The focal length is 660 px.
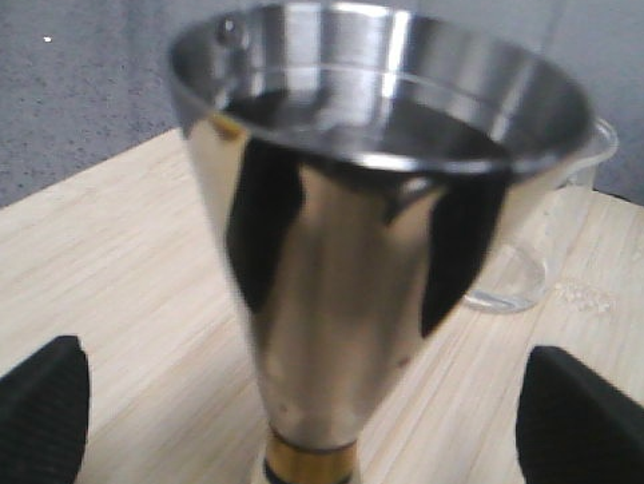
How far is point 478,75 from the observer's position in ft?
0.34

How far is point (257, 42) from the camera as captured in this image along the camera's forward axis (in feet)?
0.34

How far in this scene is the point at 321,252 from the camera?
3.03 inches

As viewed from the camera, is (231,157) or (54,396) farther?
(54,396)

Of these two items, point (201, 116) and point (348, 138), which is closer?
point (201, 116)

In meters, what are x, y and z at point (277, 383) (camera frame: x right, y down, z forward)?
(-0.007, 0.021, 0.099)

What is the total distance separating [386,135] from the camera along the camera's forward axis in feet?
0.34

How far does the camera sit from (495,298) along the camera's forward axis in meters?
0.23

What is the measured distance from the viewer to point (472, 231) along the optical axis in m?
0.07

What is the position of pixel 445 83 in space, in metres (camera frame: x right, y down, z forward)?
(0.020, -0.026, 0.106)

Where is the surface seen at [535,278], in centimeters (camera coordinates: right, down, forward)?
(7.9, 1.3, 24.7)

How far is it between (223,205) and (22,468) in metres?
0.05

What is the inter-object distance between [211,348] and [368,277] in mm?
128

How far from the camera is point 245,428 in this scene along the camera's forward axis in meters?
0.18

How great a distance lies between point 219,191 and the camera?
79 mm

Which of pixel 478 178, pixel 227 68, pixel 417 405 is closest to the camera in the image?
pixel 478 178

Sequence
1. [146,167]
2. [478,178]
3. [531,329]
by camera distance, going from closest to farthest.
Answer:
[478,178] < [531,329] < [146,167]

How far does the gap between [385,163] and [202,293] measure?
157 millimetres

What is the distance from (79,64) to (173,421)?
288 mm

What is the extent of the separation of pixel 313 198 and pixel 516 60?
4.8cm

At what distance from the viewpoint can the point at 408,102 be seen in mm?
107

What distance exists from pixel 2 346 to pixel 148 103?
8.05 inches

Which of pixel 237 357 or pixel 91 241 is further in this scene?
pixel 91 241
